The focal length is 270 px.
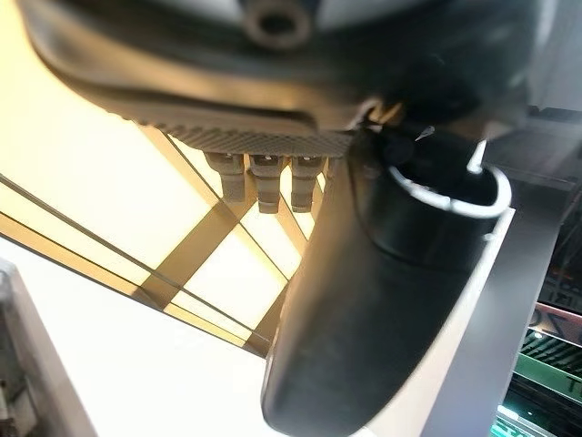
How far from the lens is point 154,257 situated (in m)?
0.687

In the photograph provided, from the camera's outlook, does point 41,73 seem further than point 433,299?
Yes

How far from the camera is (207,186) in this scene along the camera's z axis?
2.386 feet

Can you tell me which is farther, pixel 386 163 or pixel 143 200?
pixel 143 200

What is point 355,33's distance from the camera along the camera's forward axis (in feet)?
0.152

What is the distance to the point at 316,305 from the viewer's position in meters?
0.074

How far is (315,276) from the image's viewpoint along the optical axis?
0.074 metres

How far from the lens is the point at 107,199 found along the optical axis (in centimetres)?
55.9

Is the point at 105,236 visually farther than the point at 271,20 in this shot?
Yes

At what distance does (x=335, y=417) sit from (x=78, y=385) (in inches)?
10.05

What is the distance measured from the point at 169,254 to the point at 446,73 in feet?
2.522

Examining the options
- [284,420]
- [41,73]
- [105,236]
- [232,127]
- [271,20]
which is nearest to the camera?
[271,20]

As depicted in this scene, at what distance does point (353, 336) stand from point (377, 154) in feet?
0.151

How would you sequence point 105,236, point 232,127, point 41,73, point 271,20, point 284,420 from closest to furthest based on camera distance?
point 271,20 < point 232,127 < point 284,420 < point 41,73 < point 105,236

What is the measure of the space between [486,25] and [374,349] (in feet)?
0.235

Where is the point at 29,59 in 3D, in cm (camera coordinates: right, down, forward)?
(-39.8, -24.8, 39.3)

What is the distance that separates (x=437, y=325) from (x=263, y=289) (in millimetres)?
1043

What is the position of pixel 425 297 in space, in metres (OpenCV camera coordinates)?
(0.027, 0.015, 0.063)

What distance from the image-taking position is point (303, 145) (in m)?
0.074

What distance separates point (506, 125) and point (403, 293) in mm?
43

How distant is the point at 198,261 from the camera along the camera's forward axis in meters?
0.777

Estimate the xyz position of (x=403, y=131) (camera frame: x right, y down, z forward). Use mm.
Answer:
(22, -22, 63)

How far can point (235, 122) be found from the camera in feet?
0.213
